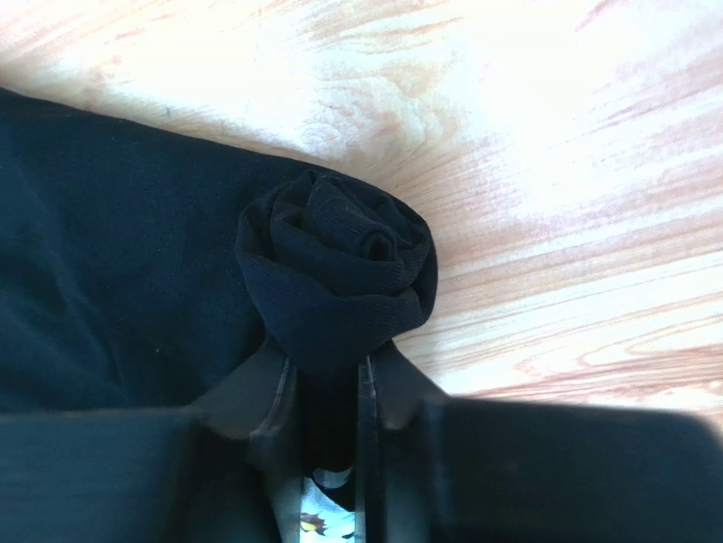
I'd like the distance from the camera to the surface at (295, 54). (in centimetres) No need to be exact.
approximately 15 centimetres
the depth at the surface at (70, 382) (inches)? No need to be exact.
approximately 8 inches
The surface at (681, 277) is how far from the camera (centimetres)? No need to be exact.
approximately 16 centimetres
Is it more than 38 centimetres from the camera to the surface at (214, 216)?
no
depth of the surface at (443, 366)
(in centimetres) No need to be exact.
approximately 18 centimetres
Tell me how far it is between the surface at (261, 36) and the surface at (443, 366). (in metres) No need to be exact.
approximately 0.13 metres
